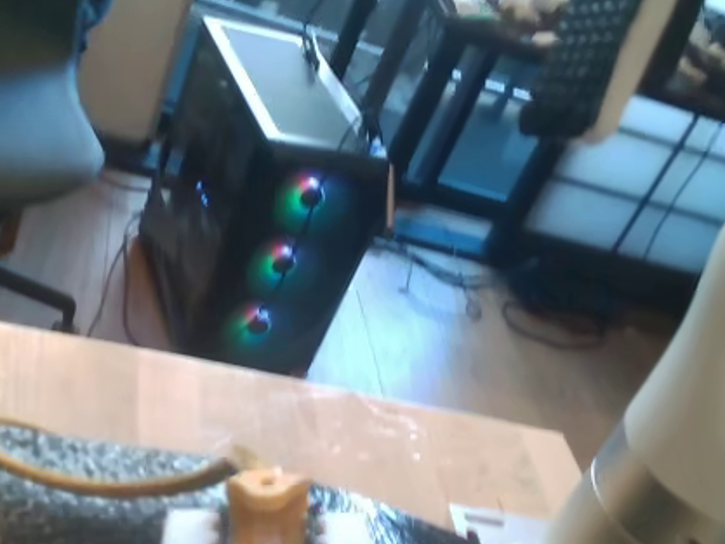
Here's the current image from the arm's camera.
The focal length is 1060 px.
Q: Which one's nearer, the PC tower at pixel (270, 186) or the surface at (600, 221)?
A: Pretty sure it's the PC tower at pixel (270, 186).
